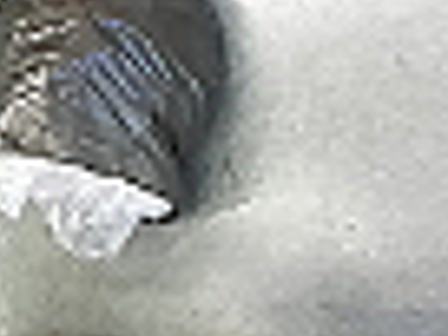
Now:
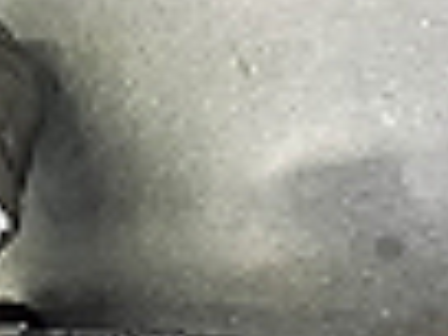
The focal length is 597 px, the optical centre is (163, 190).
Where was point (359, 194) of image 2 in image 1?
[321, 304]
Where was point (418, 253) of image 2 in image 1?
out of view
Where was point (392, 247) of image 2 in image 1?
out of view
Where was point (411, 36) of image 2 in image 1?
[373, 183]
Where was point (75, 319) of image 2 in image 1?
out of view
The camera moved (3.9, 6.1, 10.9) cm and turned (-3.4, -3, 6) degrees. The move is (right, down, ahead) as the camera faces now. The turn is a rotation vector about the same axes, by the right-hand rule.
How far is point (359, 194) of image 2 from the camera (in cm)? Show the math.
In image 1: (321, 304)
Lens distortion: small
Corrected for the turn = (321, 304) rotated by (3.4, 3, -6) degrees = (363, 250)
Disparity in y = 250 - 194 = 56 px
Pixels from centre = 250 - 190 = 60 px
Depth = (focal length * move down - pixels from centre * move ahead) / disparity = (597 * 6.1 - 60 * 10.9) / 56 = (3641.7 - 654) / 56 = 2987.7 / 56 = 53.4 cm
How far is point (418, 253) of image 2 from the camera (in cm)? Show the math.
In image 1: out of view, so can't triangulate
Estimated depth: about 50.0 cm
